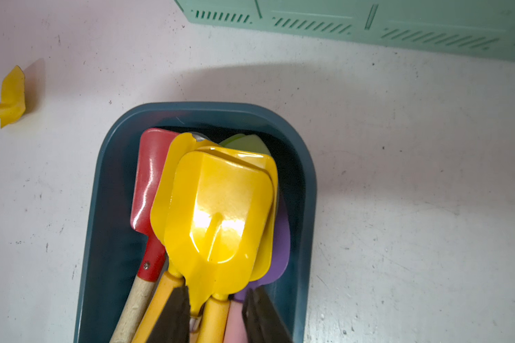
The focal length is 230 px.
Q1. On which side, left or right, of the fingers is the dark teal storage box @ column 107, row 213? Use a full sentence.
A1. To grasp the dark teal storage box @ column 107, row 213, the jaws have to slide left.

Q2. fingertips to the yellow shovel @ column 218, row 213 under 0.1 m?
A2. Yes

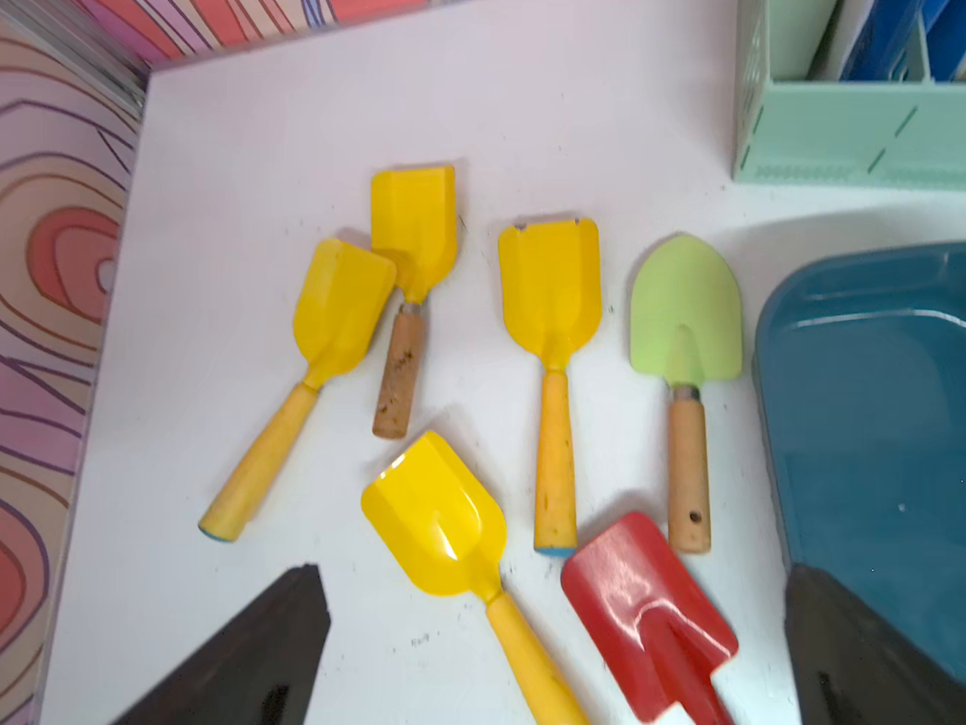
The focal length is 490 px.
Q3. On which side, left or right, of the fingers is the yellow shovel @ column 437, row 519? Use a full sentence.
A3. To grasp the yellow shovel @ column 437, row 519, the jaws have to slide left.

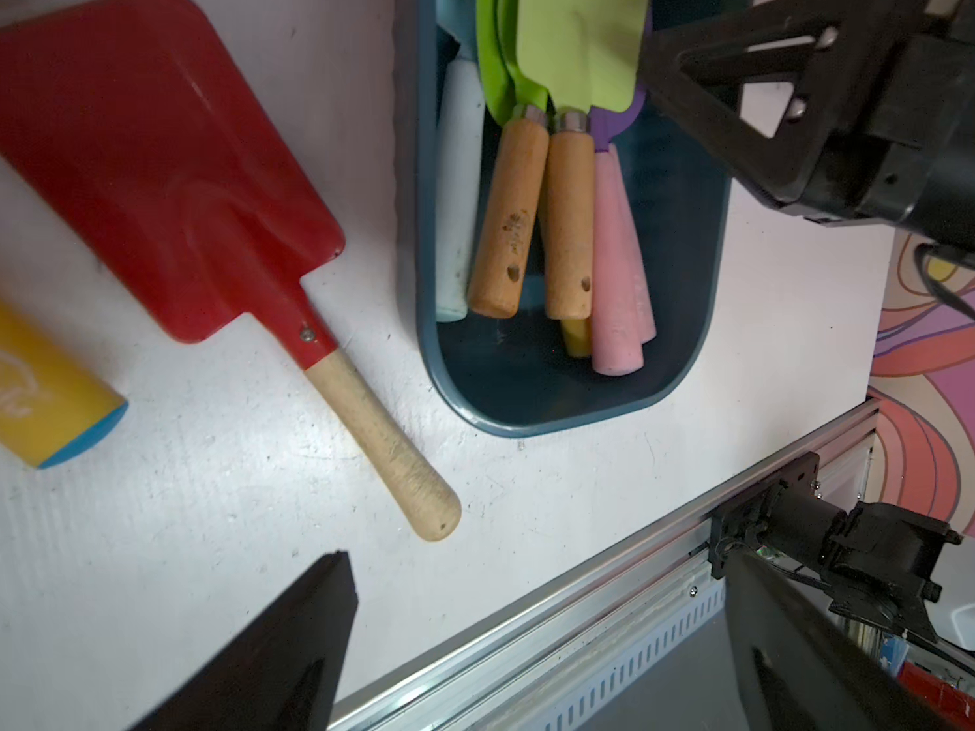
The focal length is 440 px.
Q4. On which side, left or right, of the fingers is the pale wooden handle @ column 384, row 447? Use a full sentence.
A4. To grasp the pale wooden handle @ column 384, row 447, the jaws have to slide left.

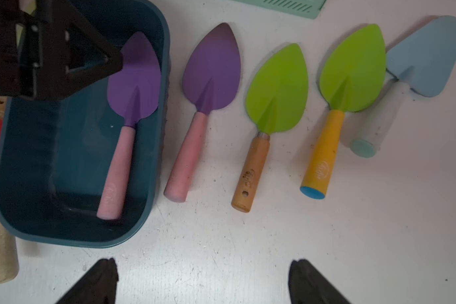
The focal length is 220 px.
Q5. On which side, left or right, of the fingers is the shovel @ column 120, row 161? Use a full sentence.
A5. To grasp the shovel @ column 120, row 161, the jaws have to slide left.

